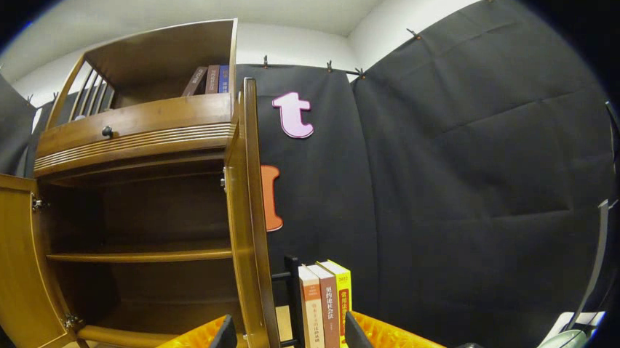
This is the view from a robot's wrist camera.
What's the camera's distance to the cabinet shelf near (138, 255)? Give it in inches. around 14.2 in
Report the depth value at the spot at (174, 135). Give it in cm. around 43.0 cm
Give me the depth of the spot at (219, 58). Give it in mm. around 799 mm
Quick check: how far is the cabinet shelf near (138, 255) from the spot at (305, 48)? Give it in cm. around 224.5 cm
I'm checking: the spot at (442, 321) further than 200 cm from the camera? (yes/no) no
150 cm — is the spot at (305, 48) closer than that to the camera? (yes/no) no
